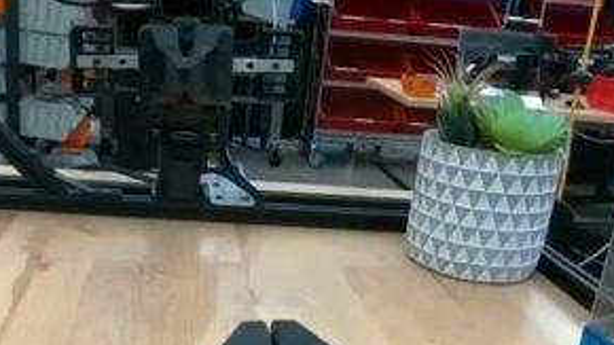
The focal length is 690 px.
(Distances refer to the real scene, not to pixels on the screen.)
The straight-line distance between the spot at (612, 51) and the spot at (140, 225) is 126.3 inches.
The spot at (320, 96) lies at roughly 167.4 inches from the camera.
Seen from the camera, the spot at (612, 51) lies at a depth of 135.9 inches.
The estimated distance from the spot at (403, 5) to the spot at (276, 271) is 155.3 inches.
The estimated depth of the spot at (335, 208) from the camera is 31.4 inches.
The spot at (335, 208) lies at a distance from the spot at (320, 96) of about 137.4 inches.
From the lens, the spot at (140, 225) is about 27.9 inches away.
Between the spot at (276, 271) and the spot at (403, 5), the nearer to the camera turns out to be the spot at (276, 271).
